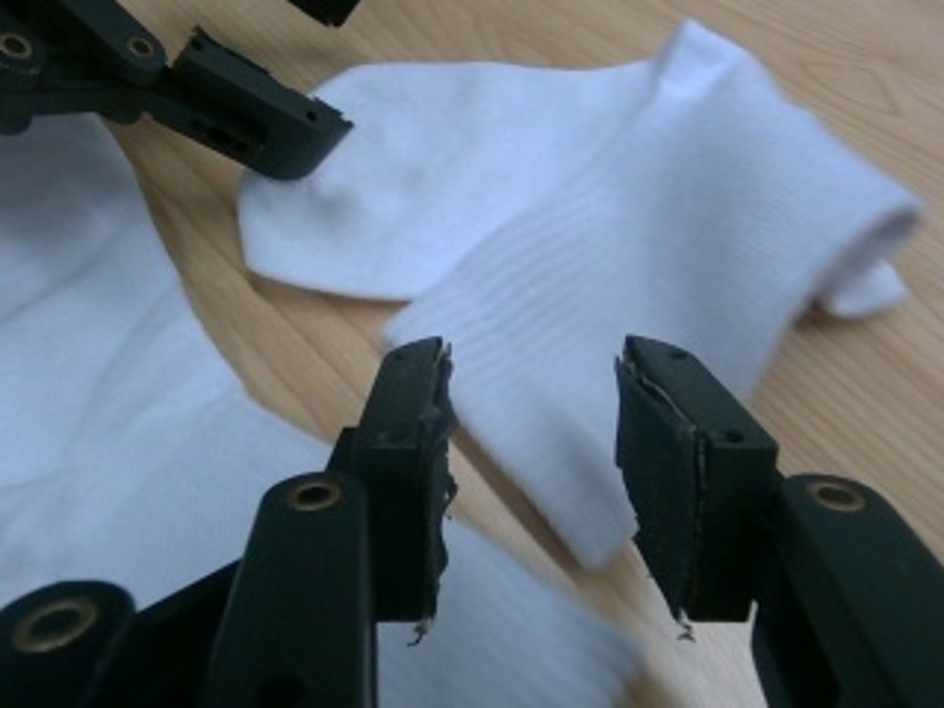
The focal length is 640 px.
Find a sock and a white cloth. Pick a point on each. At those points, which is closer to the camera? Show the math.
Sock: pixel (721, 222), depth ~ 13.9 cm
White cloth: pixel (588, 207), depth ~ 16.3 cm
Compare the depths: 13.9 < 16.3
Closer to the camera: sock
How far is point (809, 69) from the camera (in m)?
0.19
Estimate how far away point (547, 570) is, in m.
0.12
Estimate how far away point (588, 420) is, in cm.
12.6
